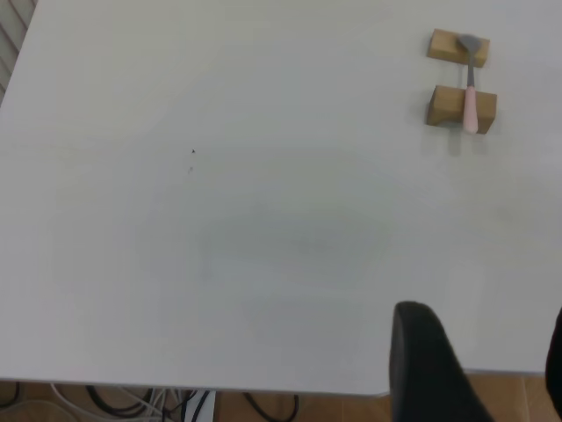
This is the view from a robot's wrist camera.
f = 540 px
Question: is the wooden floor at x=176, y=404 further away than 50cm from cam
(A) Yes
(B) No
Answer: (A) Yes

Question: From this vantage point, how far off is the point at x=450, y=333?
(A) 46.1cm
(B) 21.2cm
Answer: (A) 46.1cm

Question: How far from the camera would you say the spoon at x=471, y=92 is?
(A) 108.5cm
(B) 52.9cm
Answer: (B) 52.9cm

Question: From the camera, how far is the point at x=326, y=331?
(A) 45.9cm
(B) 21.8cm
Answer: (A) 45.9cm

